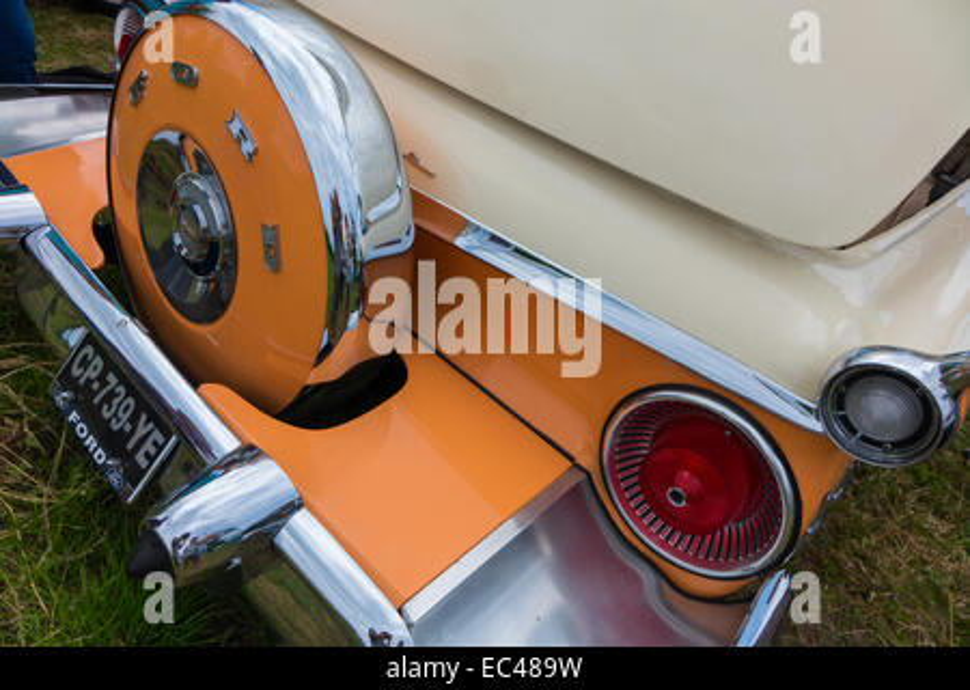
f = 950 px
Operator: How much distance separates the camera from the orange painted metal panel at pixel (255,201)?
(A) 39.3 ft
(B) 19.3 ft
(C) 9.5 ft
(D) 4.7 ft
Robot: D
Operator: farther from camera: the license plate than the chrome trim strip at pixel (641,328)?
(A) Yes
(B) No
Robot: A
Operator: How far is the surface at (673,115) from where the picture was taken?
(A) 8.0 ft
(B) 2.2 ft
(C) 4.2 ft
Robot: C
